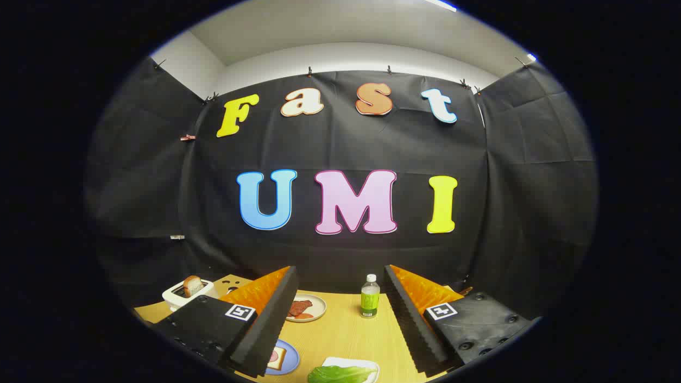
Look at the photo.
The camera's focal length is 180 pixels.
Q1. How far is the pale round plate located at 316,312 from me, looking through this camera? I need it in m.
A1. 0.510

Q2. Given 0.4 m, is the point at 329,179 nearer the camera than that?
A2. No

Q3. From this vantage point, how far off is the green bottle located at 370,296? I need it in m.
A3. 0.456

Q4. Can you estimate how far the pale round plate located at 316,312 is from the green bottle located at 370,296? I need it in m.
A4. 0.235

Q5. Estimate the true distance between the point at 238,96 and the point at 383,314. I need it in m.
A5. 1.550

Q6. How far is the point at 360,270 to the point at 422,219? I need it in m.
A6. 0.388

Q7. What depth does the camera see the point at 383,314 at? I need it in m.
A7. 0.484

